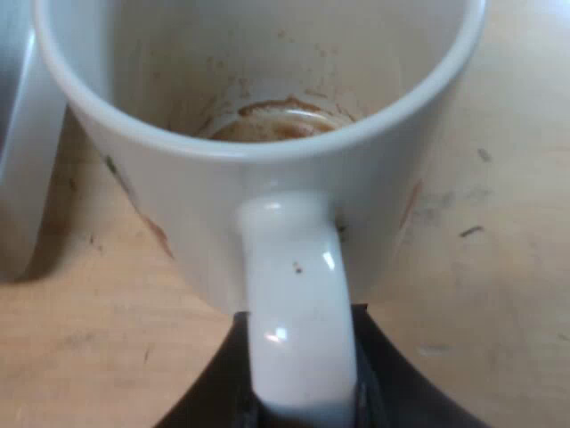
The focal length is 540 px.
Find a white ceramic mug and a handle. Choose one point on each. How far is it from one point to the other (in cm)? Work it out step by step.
White ceramic mug: at (268, 225), depth ≈ 8.8 cm
Handle: at (299, 323), depth ≈ 8.0 cm
Offset in the image plane ≈ 1.5 cm
Depth offset = 8.8 - 8.0 = 0.8 cm
Straight-line distance = √(offset in the image plane² + depth offset²) = √(1.5² + 0.8²) = 1.7 cm
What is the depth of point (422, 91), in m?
0.090
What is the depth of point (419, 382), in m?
0.080
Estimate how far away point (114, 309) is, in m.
0.222
